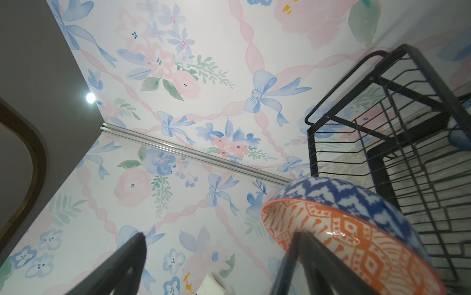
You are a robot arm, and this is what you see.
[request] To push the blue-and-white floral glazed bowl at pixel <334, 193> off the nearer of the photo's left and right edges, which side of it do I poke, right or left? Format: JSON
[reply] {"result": "left"}
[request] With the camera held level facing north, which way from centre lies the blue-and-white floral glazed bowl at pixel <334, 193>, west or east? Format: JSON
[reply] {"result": "east"}
